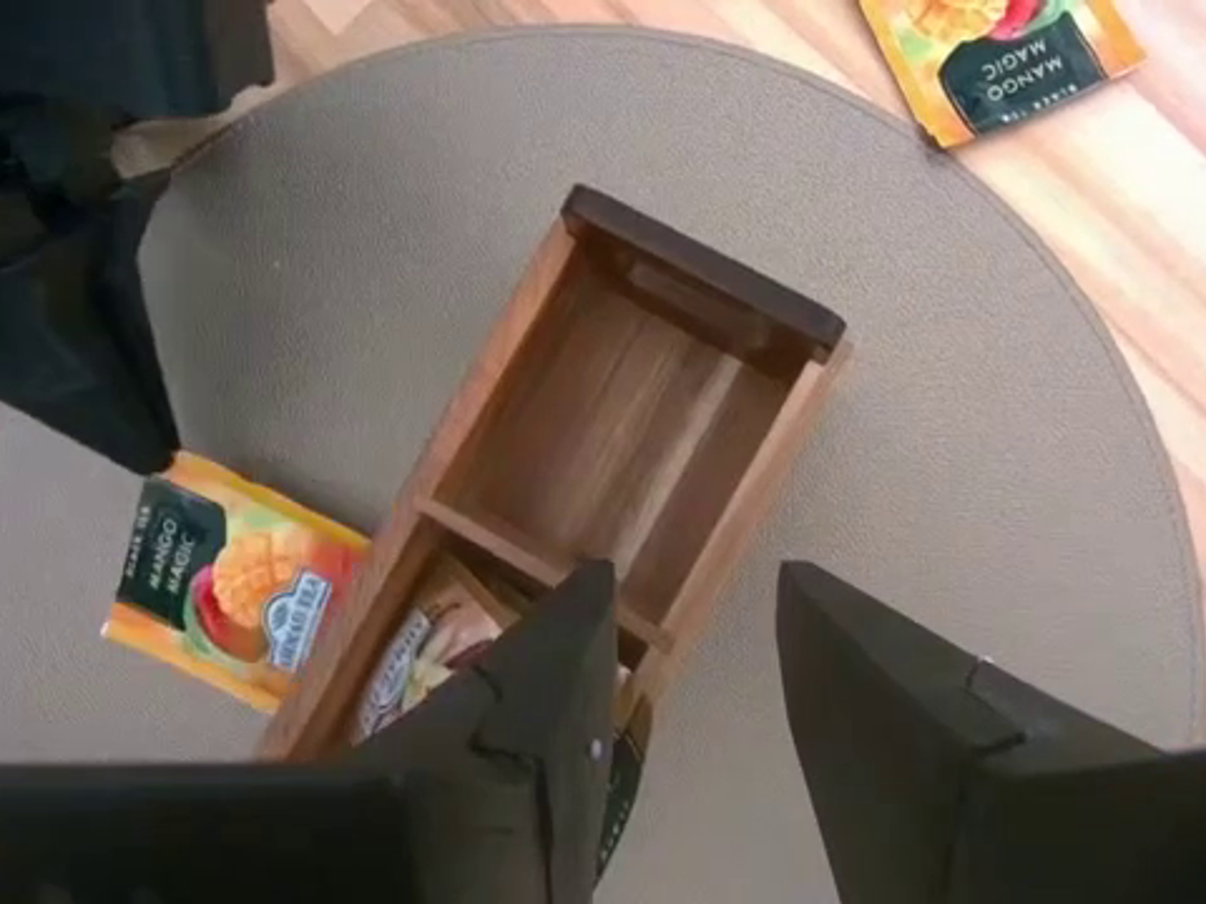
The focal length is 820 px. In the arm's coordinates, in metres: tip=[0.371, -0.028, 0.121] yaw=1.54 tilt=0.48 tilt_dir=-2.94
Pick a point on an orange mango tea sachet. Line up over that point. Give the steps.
Orange mango tea sachet: pixel (234, 591)
Where the gripper would land: (711, 575)
Gap right in the image ≈ -0.138 m
Gap up in the image ≈ -0.007 m
Image right, in the arm's axes = (cos(yaw), sin(yaw)) = (cos(1.54), sin(1.54)) = (0.031, 1.000)
Image up, in the arm's axes = (-sin(yaw), cos(yaw)) = (-1.000, 0.031)
Move = gap right * image right + gap up * image up = -0.138 * (0.031, 1.000) + (-0.007) * (-1.000, 0.031) = (0.003, -0.138) m
Goal = tip + move = (0.371, -0.028) + (0.003, -0.138) = (0.374, -0.166) m
Length of the move = sqrt(0.003^2 + (-0.138)^2) = 0.138 m
Lined up before moving (within 0.02 m)? 0.138 >= 0.02, so no
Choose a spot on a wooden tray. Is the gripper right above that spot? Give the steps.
Wooden tray: pixel (659, 405)
Where the gripper would land: (711, 575)
Gap right in the image ≈ -0.015 m
Gap up in the image ≈ 0.048 m
Image right, in the arm's axes = (cos(yaw), sin(yaw)) = (cos(1.54), sin(1.54)) = (0.031, 1.000)
Image up, in the arm's axes = (-sin(yaw), cos(yaw)) = (-1.000, 0.031)
Move = gap right * image right + gap up * image up = -0.015 * (0.031, 1.000) + 0.048 * (-1.000, 0.031) = (-0.048, -0.014) m
Goal = tip + move = (0.371, -0.028) + (-0.048, -0.014) = (0.323, -0.042) m
Length of the move = sqrt((-0.048)^2 + (-0.014)^2) = 0.050 m
Lined up (within 0.02 m)? 0.050 >= 0.02, so no
